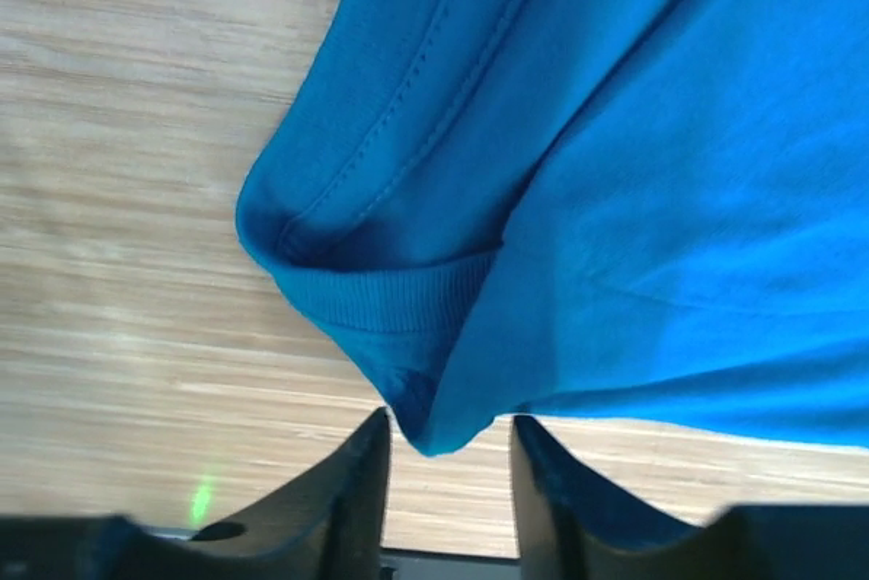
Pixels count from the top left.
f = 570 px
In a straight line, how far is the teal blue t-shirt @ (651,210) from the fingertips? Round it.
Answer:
around 8 centimeters
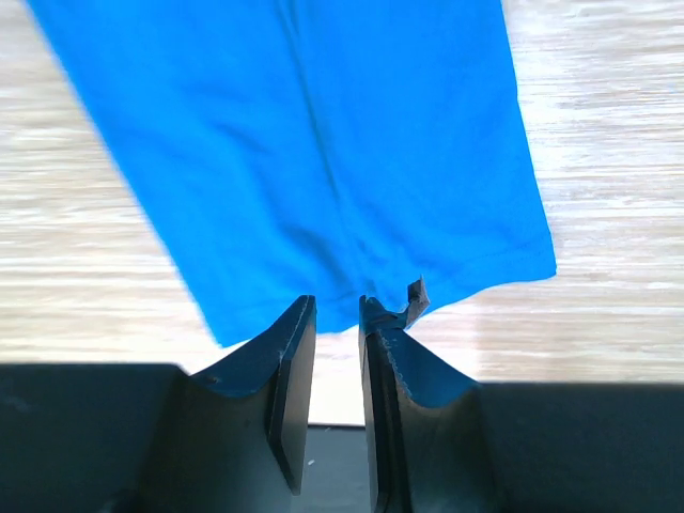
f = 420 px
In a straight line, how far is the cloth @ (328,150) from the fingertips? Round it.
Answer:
around 10 centimeters
